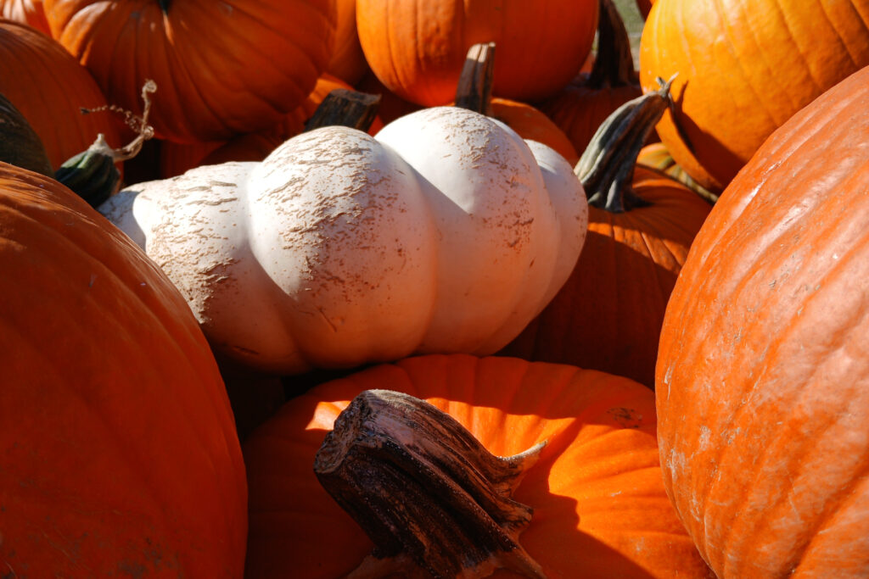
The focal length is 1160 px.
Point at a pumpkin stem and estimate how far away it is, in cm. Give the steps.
Pixel: (620, 150)
Edges: (594, 206), (658, 79)
Span in pixels = sqrt((658 - 594)^2 + (206 - 79)^2) = 142 px
Physical span ≈ 10.0 cm
Distance = focal length * physical span / span in pixels = 1160 * 10.0 / 142 = 81.7 cm
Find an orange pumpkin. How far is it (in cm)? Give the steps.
Pixel: (619, 262)
Edges: (590, 366), (653, 93)
Span in pixels = sqrt((653 - 590)^2 + (366 - 93)^2) = 280 px
Physical span ≈ 18.7 cm
Distance = focal length * physical span / span in pixels = 1160 * 18.7 / 280 = 77.5 cm
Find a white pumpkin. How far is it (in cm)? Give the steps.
Pixel: (367, 242)
Edges: (152, 256), (586, 221)
Span in pixels = sqrt((586 - 152)^2 + (256 - 221)^2) = 435 px
Physical span ≈ 23.7 cm
Distance = focal length * physical span / span in pixels = 1160 * 23.7 / 435 = 63.2 cm
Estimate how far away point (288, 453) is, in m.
0.602
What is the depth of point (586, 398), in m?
0.627
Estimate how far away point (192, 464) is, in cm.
51.2
